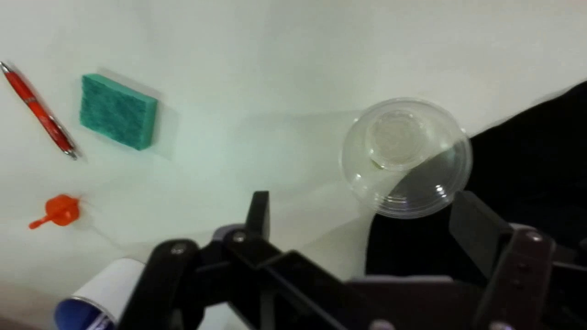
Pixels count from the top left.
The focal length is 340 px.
**Question:** Which border of the image, right or left, is nearer to the green sponge? Return JSON.
**Answer:** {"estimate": "left"}

**Question:** To tow the green sponge further from the centre of the photo, which side of it should the rope be tied to, right or left? Return JSON.
**Answer:** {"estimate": "left"}

**Question:** Suppose the black cloth at (528, 173) gets bumped rightward in the photo. Does that move it toward the centre? Return JSON.
**Answer:** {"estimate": "no"}

